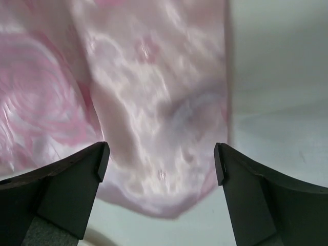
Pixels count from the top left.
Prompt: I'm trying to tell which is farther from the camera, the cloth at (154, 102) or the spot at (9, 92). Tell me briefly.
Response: the spot at (9, 92)

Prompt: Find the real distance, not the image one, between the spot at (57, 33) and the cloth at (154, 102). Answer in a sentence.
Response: The distance is about 0.126 m.

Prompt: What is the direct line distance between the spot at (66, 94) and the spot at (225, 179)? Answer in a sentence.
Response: I'd say 0.186 m.

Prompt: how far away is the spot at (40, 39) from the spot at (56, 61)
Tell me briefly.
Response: Close to 0.032 m.

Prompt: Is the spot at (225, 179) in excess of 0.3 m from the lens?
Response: No.

